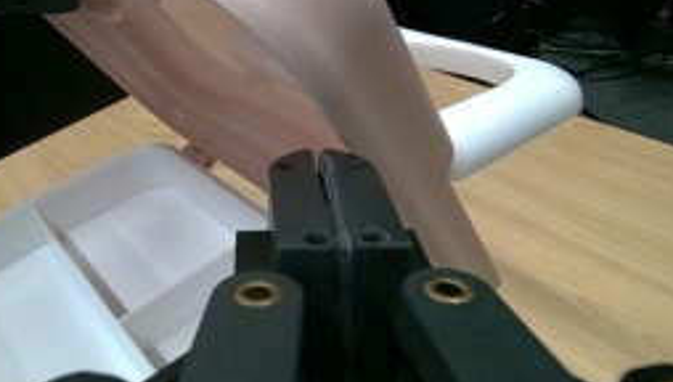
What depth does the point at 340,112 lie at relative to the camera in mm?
110

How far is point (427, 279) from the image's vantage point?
73 millimetres

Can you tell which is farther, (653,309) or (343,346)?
(653,309)

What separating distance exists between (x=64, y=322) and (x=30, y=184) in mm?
331

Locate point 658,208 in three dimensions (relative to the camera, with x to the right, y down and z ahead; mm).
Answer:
(221, 11, 428)

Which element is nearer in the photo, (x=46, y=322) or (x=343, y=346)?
(x=343, y=346)

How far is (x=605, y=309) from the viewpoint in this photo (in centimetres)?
36.6

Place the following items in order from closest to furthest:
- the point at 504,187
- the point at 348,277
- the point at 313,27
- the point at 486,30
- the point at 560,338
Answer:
the point at 348,277
the point at 313,27
the point at 560,338
the point at 504,187
the point at 486,30

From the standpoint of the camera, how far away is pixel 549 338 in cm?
35.4

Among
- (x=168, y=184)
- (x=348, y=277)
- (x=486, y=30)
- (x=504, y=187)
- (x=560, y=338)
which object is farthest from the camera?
(x=486, y=30)

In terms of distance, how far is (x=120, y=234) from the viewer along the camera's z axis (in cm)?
29.3

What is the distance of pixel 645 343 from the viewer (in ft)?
1.137

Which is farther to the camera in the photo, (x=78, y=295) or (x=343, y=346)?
(x=78, y=295)

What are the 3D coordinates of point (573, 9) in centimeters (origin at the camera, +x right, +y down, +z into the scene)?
(82.6, -64.1, 208.9)

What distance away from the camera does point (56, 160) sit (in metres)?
0.555

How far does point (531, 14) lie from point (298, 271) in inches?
81.35

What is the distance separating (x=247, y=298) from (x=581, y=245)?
379 millimetres

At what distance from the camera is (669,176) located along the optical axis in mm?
453

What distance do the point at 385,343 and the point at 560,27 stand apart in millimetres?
2218

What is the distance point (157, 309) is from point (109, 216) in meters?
0.098

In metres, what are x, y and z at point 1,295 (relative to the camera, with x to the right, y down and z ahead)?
(-0.163, 0.051, 0.266)

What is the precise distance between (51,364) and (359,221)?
207 mm

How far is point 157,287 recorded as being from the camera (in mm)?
262
